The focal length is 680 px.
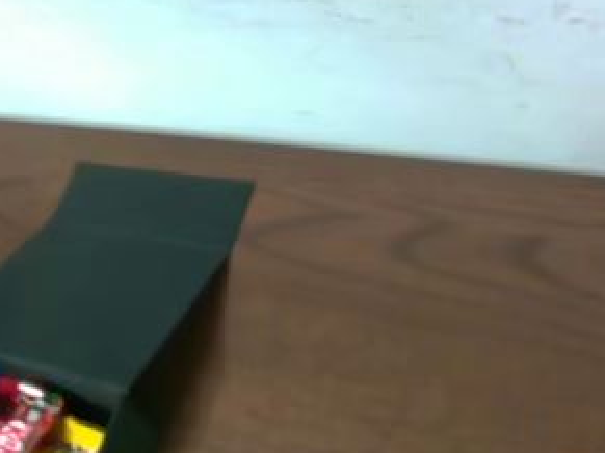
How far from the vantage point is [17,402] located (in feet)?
1.65

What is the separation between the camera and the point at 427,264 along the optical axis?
1.855ft

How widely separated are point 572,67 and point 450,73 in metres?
0.09

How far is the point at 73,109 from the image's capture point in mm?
727

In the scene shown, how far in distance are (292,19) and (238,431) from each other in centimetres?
33.0

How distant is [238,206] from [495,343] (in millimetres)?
254

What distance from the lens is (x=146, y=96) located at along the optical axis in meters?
0.68

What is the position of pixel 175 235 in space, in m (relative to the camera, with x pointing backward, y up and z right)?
(-0.619, -0.009, -0.119)

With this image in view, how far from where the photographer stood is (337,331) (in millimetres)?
546

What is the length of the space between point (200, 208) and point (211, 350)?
0.15 m

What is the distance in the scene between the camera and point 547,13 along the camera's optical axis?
19.61 inches

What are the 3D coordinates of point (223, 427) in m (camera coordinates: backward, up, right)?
(-0.515, -0.157, -0.062)

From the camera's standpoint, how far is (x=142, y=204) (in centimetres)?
65.0

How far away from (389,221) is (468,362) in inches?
5.55

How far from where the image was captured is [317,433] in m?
0.50

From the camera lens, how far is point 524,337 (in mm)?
519

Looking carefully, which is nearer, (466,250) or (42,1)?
(466,250)

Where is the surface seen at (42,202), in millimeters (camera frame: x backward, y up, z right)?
(-679, 25, -271)

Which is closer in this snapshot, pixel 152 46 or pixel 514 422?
pixel 514 422

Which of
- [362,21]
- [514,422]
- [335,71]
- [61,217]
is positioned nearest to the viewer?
[514,422]

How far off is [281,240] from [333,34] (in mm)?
176

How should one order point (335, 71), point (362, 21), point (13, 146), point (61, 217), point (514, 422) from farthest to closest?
point (13, 146)
point (61, 217)
point (335, 71)
point (362, 21)
point (514, 422)

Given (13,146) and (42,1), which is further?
(13,146)
